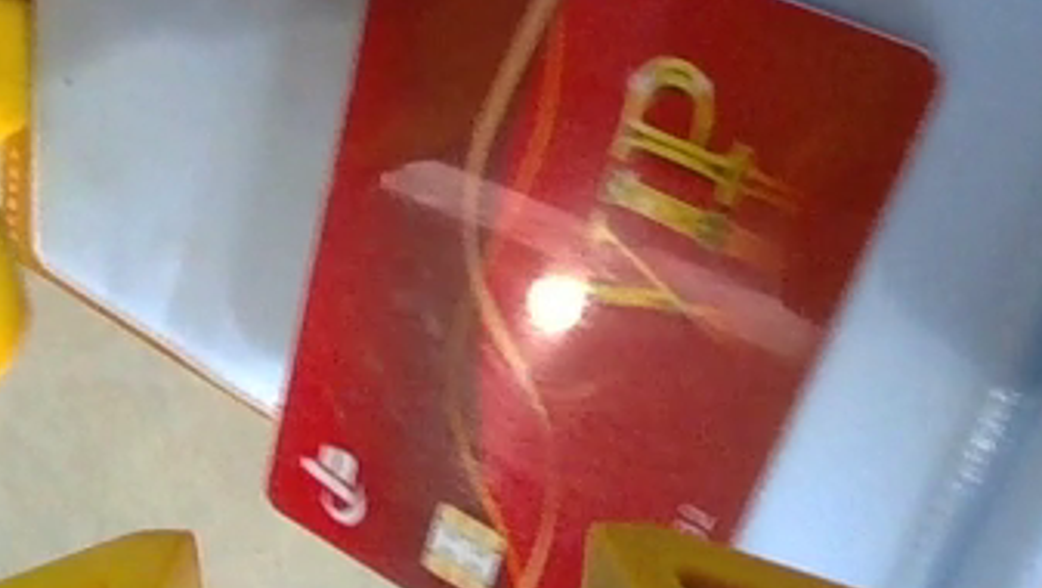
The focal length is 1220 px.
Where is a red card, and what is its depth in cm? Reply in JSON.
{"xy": [619, 162], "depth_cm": 11.6}
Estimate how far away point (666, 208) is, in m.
0.115
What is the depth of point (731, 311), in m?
0.115
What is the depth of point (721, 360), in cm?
11.7
